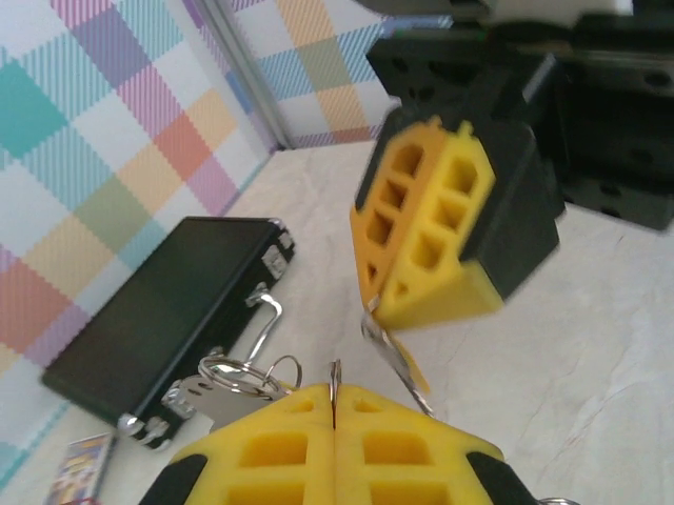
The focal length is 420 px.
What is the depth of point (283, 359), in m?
0.455
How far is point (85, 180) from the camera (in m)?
0.585
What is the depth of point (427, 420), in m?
0.074
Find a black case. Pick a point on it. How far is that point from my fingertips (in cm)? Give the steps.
Where the fingertips would meet: at (334, 410), depth: about 9.3 cm
Black case: at (181, 309), depth: about 48.0 cm
Ahead = object depth - fingertip depth = 48.0 - 9.3 = 38.7 cm
Right of the fingertips: about -17.4 cm
Down from the fingertips: about 3.0 cm
Straight-line distance = sqrt(ahead^2 + right^2 + down^2) = sqrt(38.7^2 + (-17.4)^2 + 3.0^2) = 42.5 cm
